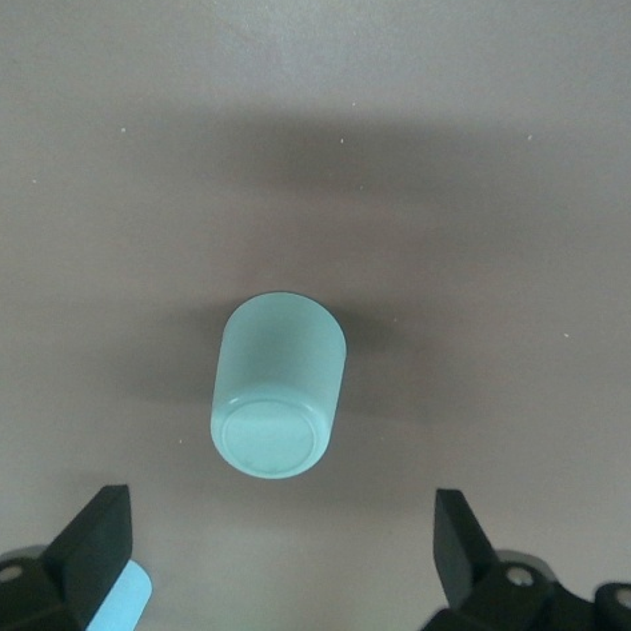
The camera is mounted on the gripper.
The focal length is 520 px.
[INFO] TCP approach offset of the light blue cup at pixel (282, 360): 88 mm
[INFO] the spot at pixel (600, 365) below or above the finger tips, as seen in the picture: Above
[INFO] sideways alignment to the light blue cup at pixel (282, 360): Left 8 mm
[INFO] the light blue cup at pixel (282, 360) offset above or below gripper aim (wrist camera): Up 27 mm
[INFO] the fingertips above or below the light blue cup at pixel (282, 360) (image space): Below
